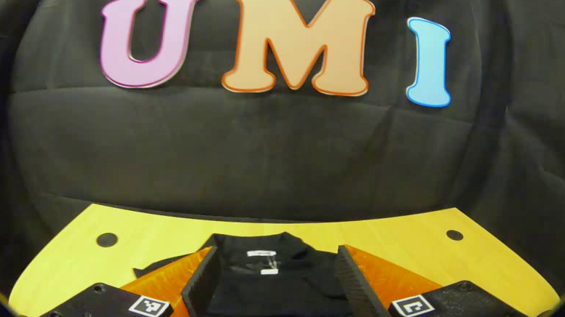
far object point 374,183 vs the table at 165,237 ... point 374,183
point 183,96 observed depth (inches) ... 18.5
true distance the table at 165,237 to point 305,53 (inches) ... 21.4
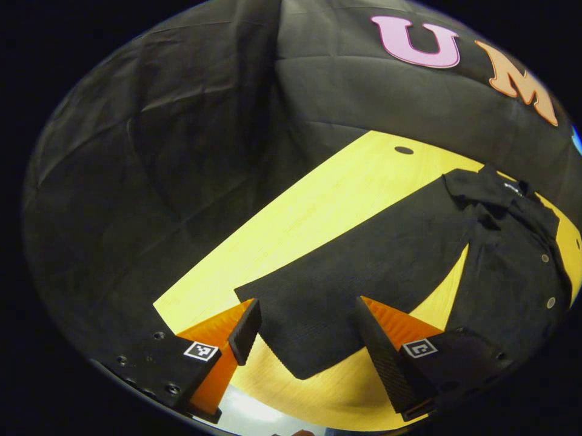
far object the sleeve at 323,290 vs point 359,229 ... point 359,229
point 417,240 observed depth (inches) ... 7.5
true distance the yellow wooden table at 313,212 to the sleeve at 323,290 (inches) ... 4.8
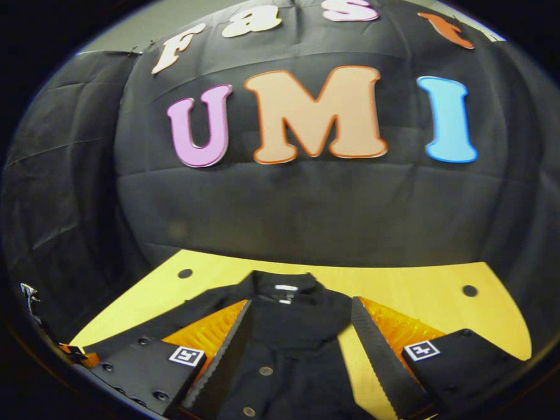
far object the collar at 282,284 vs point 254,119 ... point 254,119
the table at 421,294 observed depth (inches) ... 14.2
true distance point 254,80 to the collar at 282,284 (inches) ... 24.8
